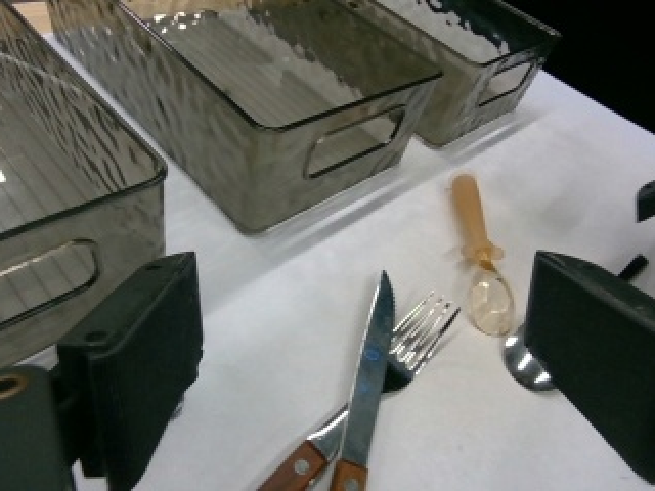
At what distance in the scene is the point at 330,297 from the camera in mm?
247

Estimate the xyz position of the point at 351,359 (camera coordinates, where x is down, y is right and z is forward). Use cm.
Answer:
(5.8, 1.2, 22.5)

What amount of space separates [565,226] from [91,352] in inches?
14.00

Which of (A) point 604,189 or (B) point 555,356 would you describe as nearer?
(B) point 555,356

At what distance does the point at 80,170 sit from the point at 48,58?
0.211ft

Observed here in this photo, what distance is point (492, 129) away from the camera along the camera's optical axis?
412 millimetres

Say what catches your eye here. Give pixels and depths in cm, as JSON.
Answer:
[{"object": "knife", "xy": [367, 369], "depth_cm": 21.5}]

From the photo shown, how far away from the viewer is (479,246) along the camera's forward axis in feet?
0.91

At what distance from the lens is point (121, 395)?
0.213 feet

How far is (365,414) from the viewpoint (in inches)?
7.93

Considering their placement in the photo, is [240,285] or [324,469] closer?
[324,469]

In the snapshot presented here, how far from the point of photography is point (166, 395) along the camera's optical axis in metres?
0.08

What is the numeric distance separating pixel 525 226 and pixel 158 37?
0.895 feet

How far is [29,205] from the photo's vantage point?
0.24 meters

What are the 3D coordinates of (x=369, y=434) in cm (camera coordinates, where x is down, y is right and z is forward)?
(8.4, 1.9, 19.6)

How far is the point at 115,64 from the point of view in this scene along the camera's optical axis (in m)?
0.29

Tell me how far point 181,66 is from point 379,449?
0.698 feet

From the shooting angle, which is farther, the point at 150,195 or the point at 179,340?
the point at 150,195
